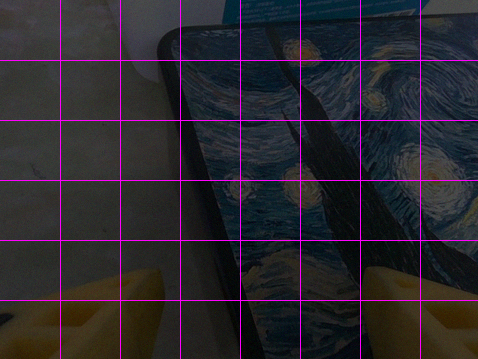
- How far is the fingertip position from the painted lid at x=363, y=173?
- 48 millimetres
